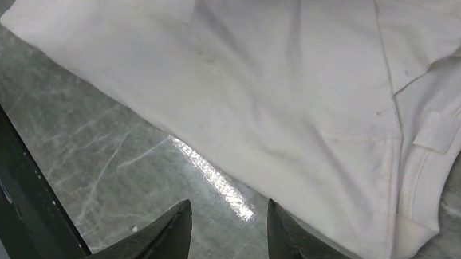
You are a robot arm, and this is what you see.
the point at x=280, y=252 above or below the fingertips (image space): below
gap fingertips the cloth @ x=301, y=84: 191 millimetres
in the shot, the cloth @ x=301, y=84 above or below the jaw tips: above
